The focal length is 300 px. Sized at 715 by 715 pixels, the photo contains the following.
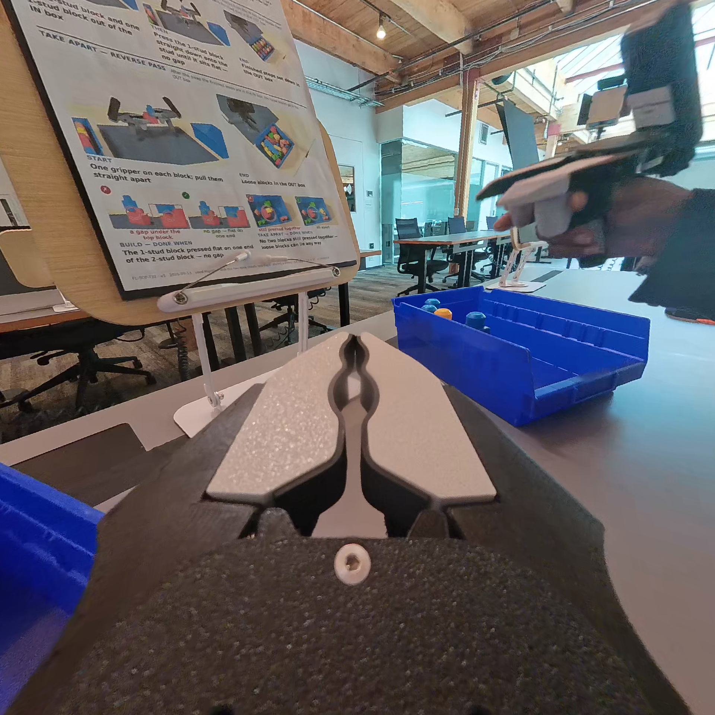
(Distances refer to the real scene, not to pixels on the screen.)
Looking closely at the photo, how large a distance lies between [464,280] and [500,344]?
4279mm

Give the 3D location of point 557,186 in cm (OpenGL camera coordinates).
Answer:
(17.1, 14.6, -25.7)

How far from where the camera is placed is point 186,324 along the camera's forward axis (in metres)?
2.36

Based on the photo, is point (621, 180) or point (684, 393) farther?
point (684, 393)

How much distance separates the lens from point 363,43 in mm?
4488

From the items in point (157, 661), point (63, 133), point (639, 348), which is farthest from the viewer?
point (639, 348)

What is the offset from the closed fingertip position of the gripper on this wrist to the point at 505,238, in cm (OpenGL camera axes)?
(202.1, 161.9, -395.0)

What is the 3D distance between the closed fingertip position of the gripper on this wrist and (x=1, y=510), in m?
0.24

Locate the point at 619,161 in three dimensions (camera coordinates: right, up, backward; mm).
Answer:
(213, 159, -243)

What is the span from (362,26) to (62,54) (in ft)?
19.26

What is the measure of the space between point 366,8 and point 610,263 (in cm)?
434.0

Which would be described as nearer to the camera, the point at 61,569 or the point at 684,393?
the point at 61,569

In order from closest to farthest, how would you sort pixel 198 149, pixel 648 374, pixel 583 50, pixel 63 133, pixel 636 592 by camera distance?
pixel 636 592
pixel 63 133
pixel 198 149
pixel 648 374
pixel 583 50

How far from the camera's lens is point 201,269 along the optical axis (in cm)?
30.1

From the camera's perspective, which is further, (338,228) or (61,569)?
(338,228)

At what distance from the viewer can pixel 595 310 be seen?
0.43 metres

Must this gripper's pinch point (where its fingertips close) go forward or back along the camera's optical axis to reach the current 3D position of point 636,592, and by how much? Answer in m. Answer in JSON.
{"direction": "forward", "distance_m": 0.049}

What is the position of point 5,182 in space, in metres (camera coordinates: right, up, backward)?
(-5.177, 2.573, -4.406)

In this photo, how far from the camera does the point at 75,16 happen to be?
0.823 ft

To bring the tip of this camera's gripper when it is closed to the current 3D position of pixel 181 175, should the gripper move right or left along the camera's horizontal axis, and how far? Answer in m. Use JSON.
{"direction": "left", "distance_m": 0.172}

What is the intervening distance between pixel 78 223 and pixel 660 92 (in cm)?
49.0

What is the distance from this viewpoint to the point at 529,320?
51.7 cm

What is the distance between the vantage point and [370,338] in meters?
0.12

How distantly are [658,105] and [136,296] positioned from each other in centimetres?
47.8

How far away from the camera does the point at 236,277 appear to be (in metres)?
0.32

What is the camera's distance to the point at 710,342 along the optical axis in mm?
560

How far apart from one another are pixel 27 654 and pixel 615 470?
45.6 cm
